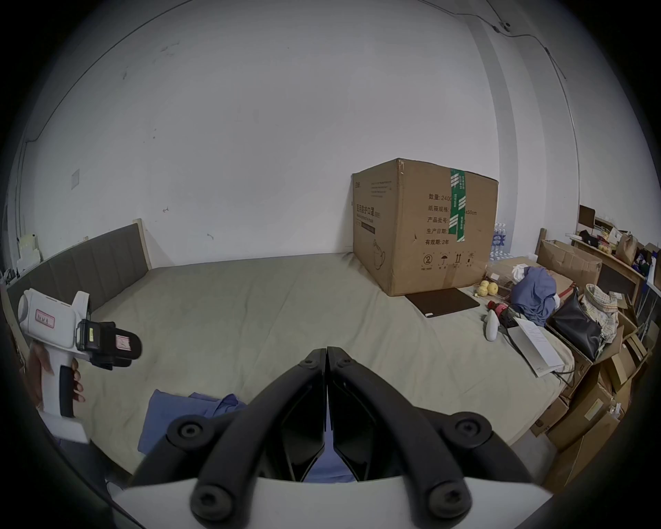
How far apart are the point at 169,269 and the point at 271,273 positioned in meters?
0.772

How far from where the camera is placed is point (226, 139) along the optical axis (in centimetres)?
90.7

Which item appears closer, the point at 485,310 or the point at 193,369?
the point at 193,369

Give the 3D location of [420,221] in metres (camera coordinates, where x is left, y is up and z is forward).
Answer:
(-0.310, 0.151, 0.623)

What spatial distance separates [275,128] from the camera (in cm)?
93.9

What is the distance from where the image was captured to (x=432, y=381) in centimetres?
34.5

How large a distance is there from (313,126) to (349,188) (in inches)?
17.61

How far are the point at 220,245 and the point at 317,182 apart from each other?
0.728 metres

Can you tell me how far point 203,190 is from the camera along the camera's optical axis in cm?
98.8

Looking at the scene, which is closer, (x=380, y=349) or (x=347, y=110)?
(x=380, y=349)

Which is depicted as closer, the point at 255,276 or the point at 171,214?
the point at 255,276

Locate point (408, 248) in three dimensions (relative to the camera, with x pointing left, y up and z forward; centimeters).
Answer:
(-27.5, 5.8, 65.5)

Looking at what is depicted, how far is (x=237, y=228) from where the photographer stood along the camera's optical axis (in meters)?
1.108

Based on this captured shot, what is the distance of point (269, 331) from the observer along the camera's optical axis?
0.525 meters

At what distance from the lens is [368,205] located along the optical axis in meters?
0.885

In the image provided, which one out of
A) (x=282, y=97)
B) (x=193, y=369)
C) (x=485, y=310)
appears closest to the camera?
(x=193, y=369)

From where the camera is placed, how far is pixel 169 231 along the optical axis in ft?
3.339

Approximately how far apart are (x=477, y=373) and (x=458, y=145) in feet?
5.017

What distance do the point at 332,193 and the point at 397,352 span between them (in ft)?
3.156

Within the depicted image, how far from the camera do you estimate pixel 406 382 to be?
13.93 inches

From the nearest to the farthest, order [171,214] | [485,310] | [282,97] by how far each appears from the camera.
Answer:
[485,310] → [282,97] → [171,214]

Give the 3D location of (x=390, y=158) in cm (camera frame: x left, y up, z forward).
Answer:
(-38.0, 68.1, 109.6)

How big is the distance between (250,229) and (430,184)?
99.7 centimetres
